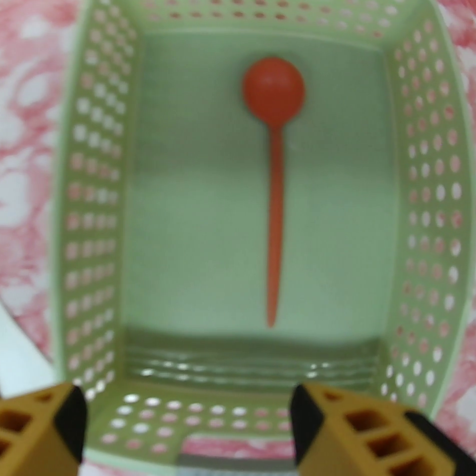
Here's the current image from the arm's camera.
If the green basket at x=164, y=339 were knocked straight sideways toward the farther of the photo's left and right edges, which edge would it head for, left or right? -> right
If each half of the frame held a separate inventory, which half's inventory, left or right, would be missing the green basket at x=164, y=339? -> right
